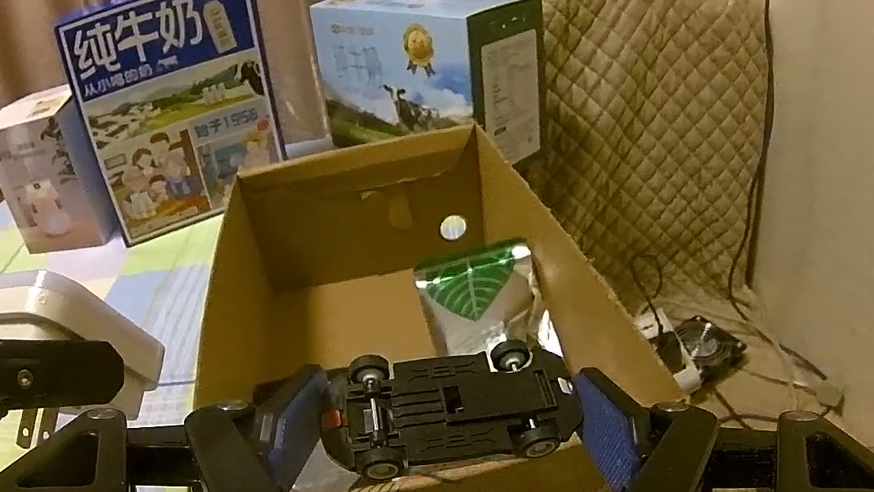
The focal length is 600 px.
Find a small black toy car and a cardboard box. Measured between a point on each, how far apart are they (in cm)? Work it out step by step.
Small black toy car: at (388, 416), depth: about 12.2 cm
Cardboard box: at (410, 59), depth: about 61.9 cm
Difference across the image: about 23.1 cm
Depth difference = 61.9 - 12.2 = 49.7 cm
Total distance = sqrt(difference across the image^2 + depth difference^2) = sqrt(23.1^2 + 49.7^2) = 54.8 cm
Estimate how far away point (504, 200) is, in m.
0.459
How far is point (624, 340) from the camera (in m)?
0.281
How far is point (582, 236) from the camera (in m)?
0.854
